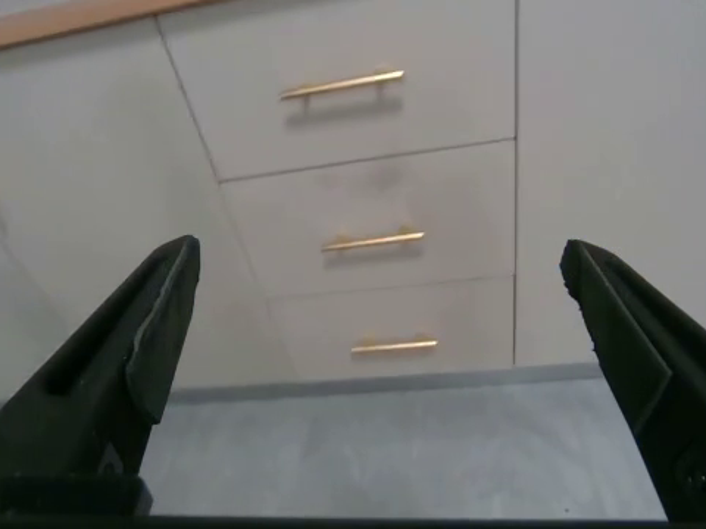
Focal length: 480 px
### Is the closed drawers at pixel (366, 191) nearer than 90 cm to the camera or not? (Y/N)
Y

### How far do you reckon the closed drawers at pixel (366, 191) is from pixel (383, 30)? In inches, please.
8.7

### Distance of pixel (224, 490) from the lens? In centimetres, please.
91.7

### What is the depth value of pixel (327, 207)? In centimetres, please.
72.5

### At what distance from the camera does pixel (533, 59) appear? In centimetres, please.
58.8

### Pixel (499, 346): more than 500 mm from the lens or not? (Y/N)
Y

